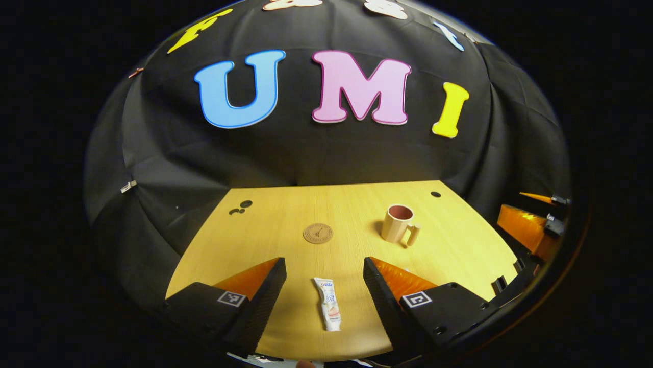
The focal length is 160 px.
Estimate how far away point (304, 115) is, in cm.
49.0
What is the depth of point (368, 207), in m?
0.604
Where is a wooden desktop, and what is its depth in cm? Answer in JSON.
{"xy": [285, 225], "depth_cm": 51.4}
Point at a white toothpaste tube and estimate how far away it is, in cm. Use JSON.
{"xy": [328, 302], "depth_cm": 26.3}
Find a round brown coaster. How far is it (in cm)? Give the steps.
Position in the image: (317, 233)
Opposite edges: (303, 233), (333, 233)
Span in pixels = 333 - 303 = 30 px
Physical span ≈ 9.3 cm
Distance from the camera = focal length * physical span / span in pixels = 160 * 9.3 / 30 = 49.6 cm
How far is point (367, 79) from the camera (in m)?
0.419
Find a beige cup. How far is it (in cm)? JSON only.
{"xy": [398, 223], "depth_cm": 39.5}
